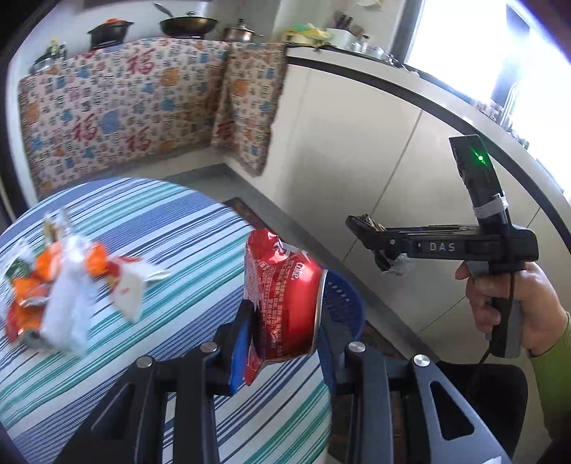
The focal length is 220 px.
From the lens, the striped round table seen at (161, 221) is about twenty-nine centimetres away.
In camera coordinates, the crushed red cola can seen at (286, 303) has a depth of nine centimetres.
The camera sees the patterned cloth seen at (118, 107) at a depth of fifty-three centimetres.
The surface at (435, 126) has a depth from the camera of thirty-eight centimetres.
In this photo, of the surface at (409, 305) and the surface at (272, 348), the one closer to the camera is the surface at (272, 348).
